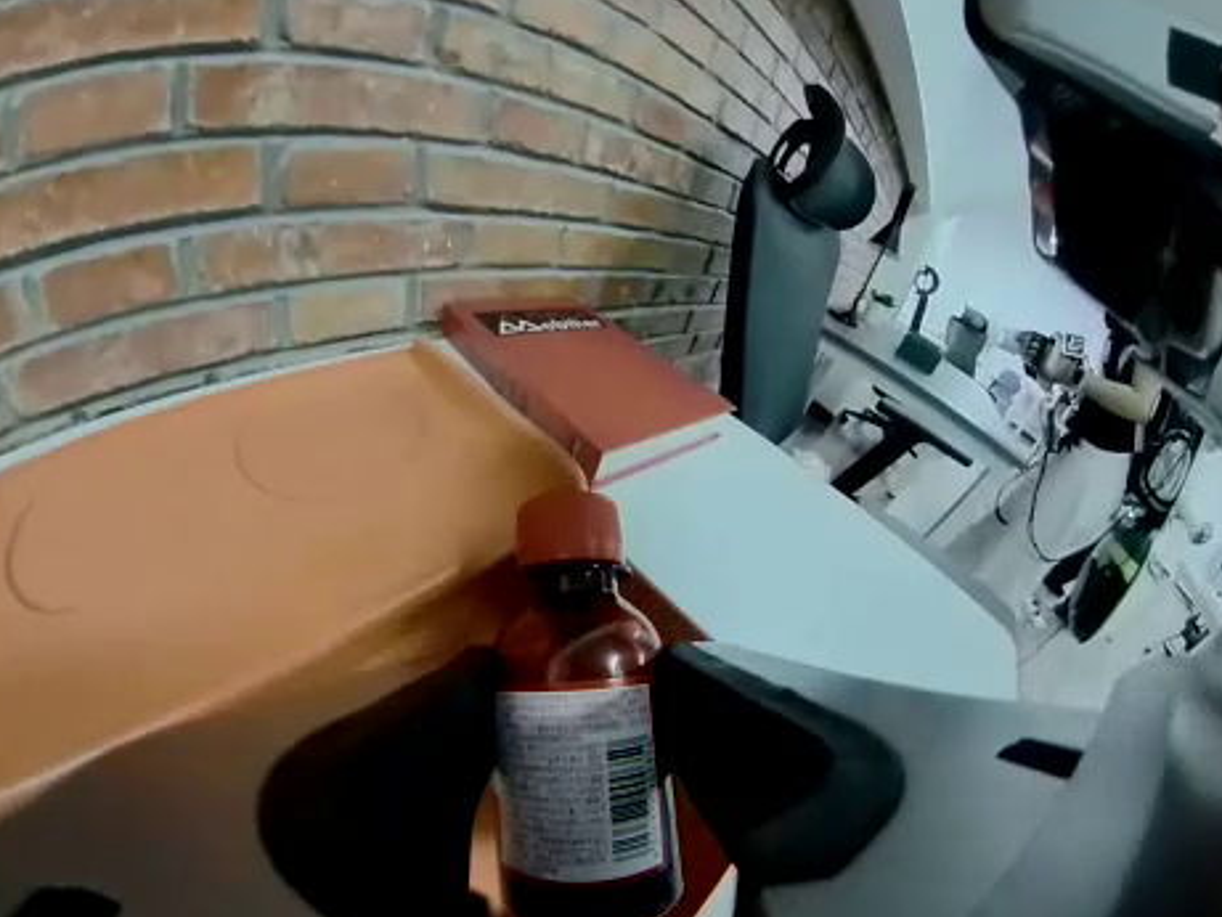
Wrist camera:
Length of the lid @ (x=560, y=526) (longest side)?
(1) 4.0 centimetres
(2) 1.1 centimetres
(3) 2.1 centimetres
(3) 2.1 centimetres
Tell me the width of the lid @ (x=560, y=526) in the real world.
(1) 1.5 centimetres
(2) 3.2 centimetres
(1) 1.5 centimetres
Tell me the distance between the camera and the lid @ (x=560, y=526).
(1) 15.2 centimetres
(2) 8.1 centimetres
(2) 8.1 centimetres
